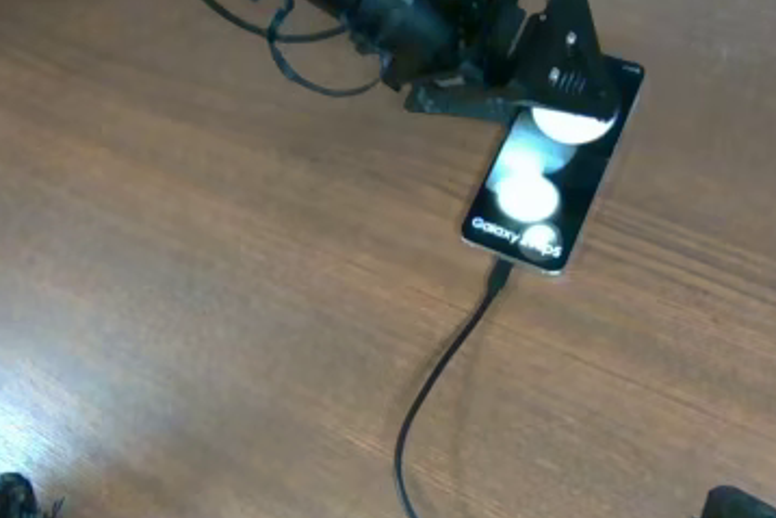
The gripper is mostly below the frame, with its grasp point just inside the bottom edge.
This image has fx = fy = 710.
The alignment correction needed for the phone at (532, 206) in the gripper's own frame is 10.2 cm to the right and 9.0 cm down.
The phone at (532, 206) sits 38.8 cm from the gripper's fingertips.
